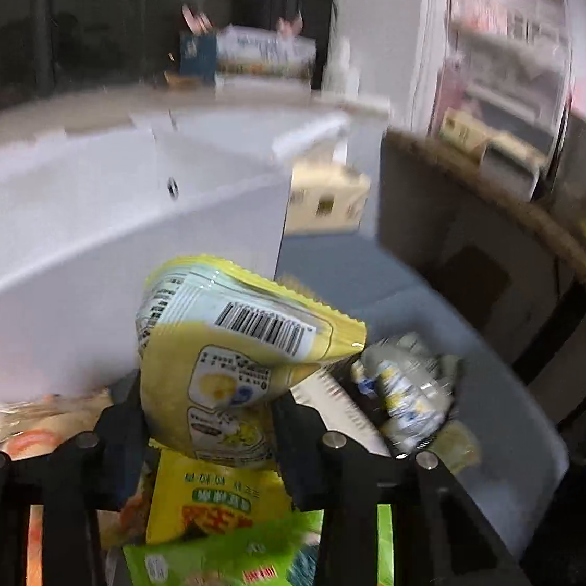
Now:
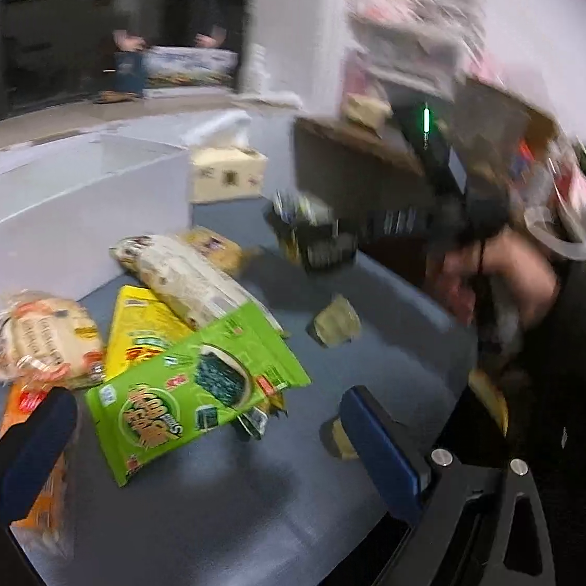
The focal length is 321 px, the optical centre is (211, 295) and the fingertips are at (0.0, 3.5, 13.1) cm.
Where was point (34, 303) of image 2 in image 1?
[38, 431]
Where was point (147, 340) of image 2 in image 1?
[213, 495]
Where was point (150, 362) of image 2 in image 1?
[220, 534]
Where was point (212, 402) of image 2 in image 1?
out of view
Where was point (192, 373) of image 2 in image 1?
[284, 568]
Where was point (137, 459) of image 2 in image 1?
out of view
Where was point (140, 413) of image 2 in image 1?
out of view
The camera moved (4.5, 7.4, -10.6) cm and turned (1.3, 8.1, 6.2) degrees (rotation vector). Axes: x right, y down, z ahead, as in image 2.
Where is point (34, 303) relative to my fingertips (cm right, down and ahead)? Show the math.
Match in image 1: (38, 431)
Lens distortion: too large to triangulate
Depth ~ 23.1 cm
Right of the camera ~ -14.2 cm
Down from the camera ~ 0.6 cm
From the fingertips = (right, down, depth) - fingertips = (-14.2, 0.6, 23.1) - (0.0, 3.5, 13.1) = (-14.2, -2.9, 10.0) cm
If I closed now, would that point be between the fingertips? no
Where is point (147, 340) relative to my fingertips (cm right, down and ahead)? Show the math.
Match in image 1: (213, 495)
Lens distortion: too large to triangulate
Depth ~ 25.2 cm
Right of the camera = (x - centre x) * depth / focal length = (147 - 211) * 25.2 / 321 = -5.0 cm
Down from the camera = (y - centre y) * depth / focal length = (340 - 295) * 25.2 / 321 = 3.5 cm
From the fingertips = (right, down, depth) - fingertips = (-5.0, 3.5, 25.2) - (0.0, 3.5, 13.1) = (-5.0, 0.0, 12.1) cm
If I closed now, would that point be between the fingertips? no
